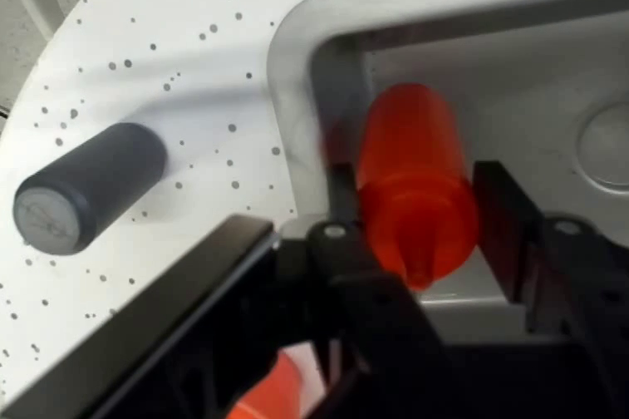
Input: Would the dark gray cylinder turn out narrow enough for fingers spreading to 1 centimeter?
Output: no
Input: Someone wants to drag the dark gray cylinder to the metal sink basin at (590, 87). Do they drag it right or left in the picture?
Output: right
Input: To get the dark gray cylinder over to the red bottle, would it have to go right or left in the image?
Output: right
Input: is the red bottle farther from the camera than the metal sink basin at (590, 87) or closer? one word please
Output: closer
